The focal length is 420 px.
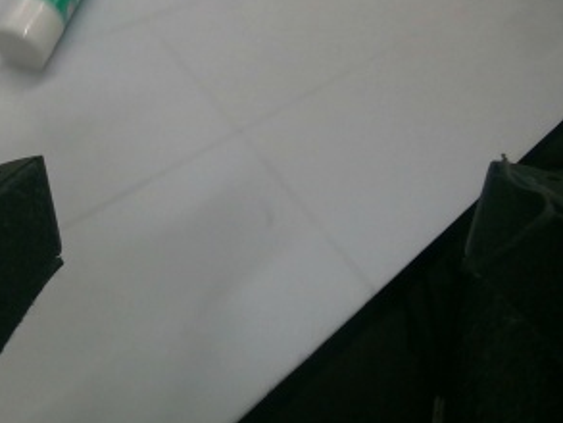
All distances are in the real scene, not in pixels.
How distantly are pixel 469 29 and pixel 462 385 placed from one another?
256 millimetres

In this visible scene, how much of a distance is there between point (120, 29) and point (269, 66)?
0.293 ft

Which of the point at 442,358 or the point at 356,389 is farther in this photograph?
the point at 442,358

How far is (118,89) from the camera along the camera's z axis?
211 mm

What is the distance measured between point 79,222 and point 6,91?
0.080 meters

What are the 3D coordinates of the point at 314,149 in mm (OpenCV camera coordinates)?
(17, -34, 234)

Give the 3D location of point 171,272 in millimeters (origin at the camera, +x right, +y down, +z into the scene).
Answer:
(-48, 27, 179)

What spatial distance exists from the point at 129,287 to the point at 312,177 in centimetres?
10.9

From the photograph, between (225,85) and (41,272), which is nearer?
(41,272)

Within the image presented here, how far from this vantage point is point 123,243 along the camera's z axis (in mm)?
178

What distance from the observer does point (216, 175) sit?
207mm

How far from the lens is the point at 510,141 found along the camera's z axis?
0.287 m

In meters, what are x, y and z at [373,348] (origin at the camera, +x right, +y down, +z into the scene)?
(0.042, 0.064, 0.201)

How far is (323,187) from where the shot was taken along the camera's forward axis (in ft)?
0.737

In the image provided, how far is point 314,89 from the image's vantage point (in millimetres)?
254

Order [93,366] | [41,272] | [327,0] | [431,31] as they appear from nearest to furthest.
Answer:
1. [41,272]
2. [93,366]
3. [327,0]
4. [431,31]

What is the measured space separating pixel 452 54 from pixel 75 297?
0.956 feet

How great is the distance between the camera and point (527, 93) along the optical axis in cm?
31.6

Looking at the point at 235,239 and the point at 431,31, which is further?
the point at 431,31

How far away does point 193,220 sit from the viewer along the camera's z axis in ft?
0.633

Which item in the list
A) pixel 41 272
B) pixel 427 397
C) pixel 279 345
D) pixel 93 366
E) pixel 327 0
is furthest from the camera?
pixel 327 0

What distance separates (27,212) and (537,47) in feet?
1.272

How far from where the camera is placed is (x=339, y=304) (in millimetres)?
198
